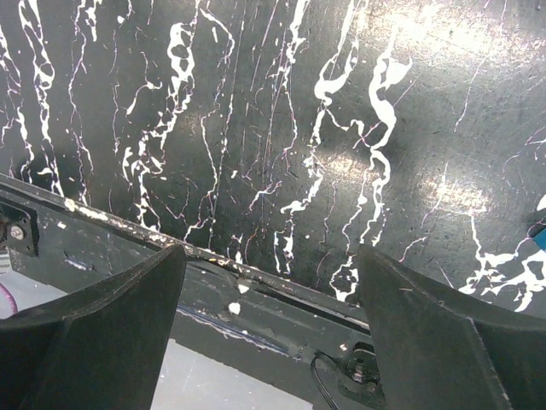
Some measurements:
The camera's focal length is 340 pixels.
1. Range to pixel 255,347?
37.1 cm
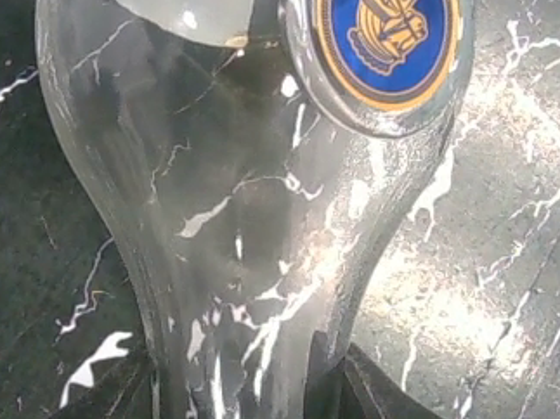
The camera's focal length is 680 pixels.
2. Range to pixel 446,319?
21.1 cm
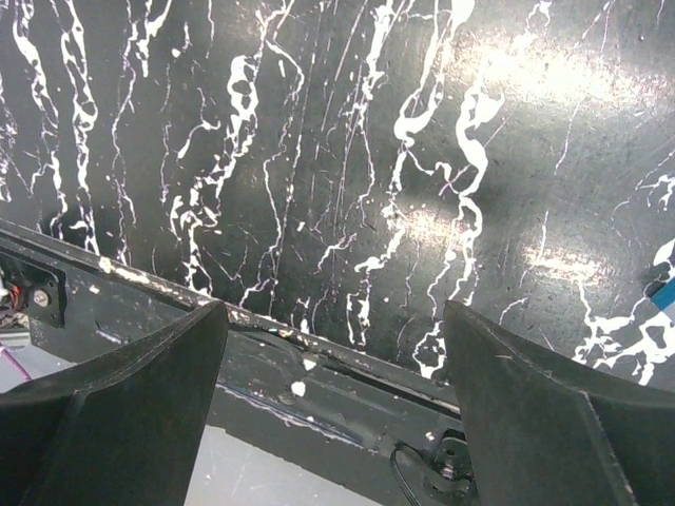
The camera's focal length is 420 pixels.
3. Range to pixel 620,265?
25.6 cm
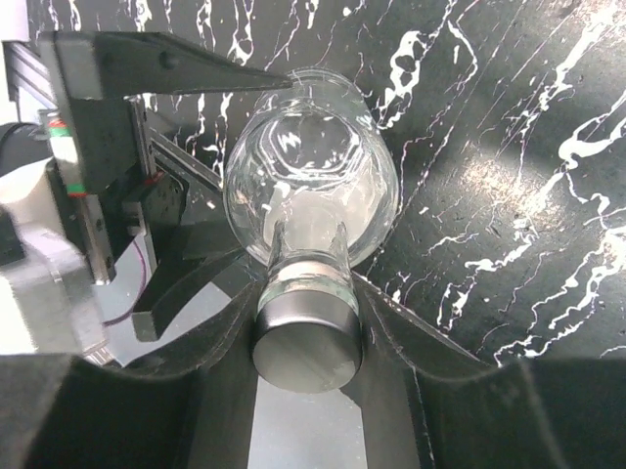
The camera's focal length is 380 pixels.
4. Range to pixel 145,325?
19.0 cm
